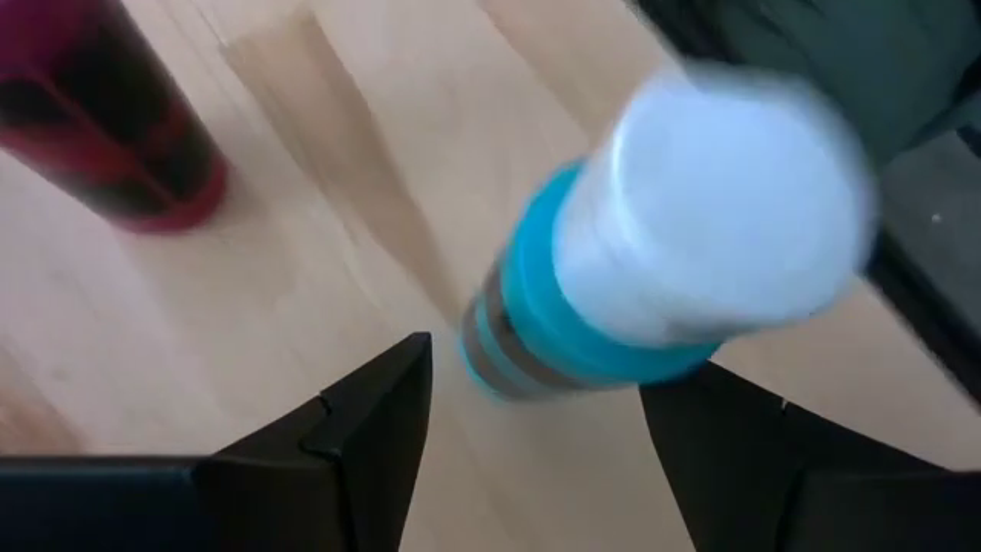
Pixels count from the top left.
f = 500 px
1. If I put my fingers on the left side of the small teal bottle located at [529, 328], from the camera's view, are they between the small teal bottle located at [529, 328] and the dark pink white-capped bottle located at [108, 129]?
yes
2. In a mirror-image copy of the picture, is the small teal bottle located at [529, 328] farther right than the dark pink white-capped bottle located at [108, 129]?
no
